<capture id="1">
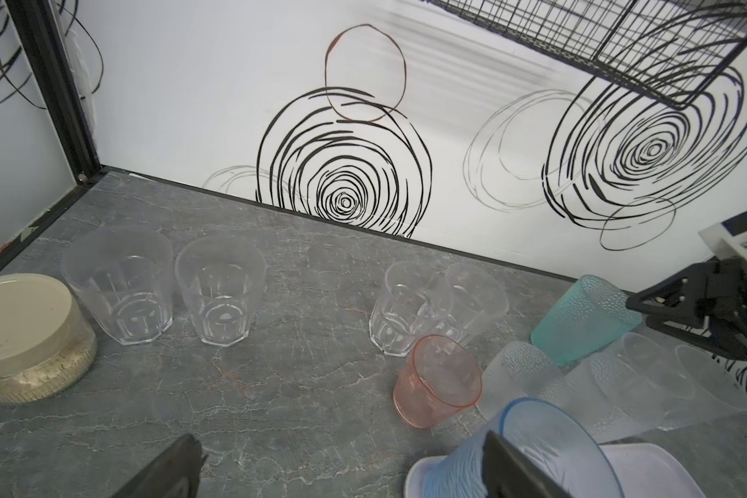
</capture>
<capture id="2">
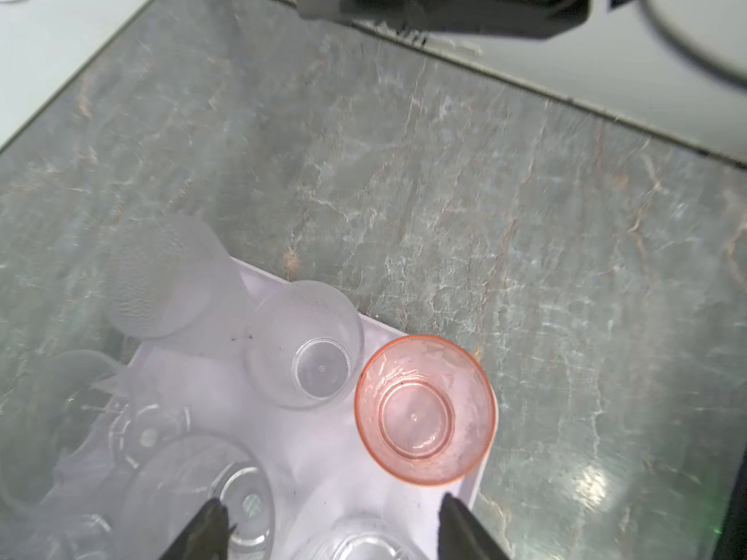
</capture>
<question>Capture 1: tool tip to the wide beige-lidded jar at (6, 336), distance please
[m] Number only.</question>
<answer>0.281</answer>
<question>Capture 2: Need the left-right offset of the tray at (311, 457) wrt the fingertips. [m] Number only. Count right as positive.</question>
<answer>-0.015</answer>
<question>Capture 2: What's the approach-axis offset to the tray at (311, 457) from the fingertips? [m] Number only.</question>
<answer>0.138</answer>
